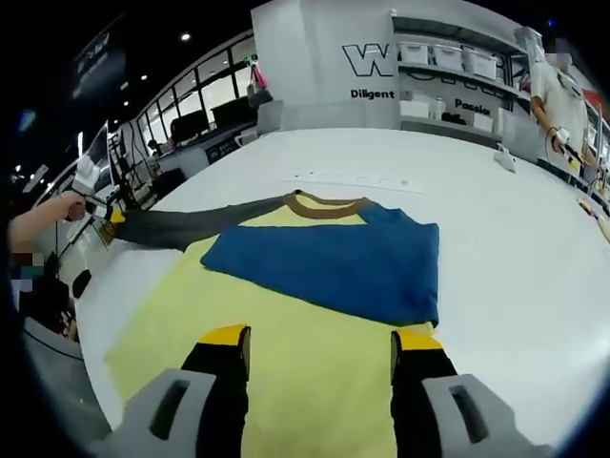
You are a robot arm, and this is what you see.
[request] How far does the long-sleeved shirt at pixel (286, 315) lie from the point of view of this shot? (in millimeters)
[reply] About 182 mm.
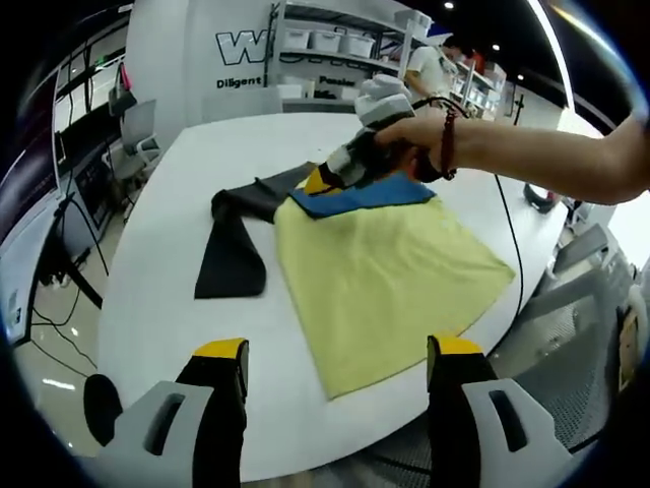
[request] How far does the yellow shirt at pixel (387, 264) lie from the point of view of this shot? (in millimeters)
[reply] About 279 mm.
